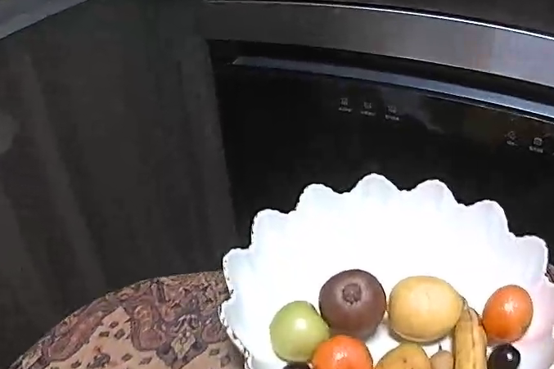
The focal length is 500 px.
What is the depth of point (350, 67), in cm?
51.1
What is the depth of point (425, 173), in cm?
53.8
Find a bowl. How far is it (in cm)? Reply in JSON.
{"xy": [393, 224], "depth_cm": 47.2}
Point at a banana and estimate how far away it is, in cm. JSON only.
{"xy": [470, 354], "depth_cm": 35.4}
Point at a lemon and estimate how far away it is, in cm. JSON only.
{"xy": [425, 309], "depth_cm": 37.6}
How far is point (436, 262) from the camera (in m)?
0.450
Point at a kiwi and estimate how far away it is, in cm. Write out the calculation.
Pixel: (352, 302)
Endpoints: (318, 296), (385, 310)
Apparent size = sqrt((385 - 318)**2 + (310 - 296)**2) = 68 px
True size ~ 5.4 cm
Distance = focal length * true size / apparent size = 500 * 5.4 / 68 = 39.7 cm
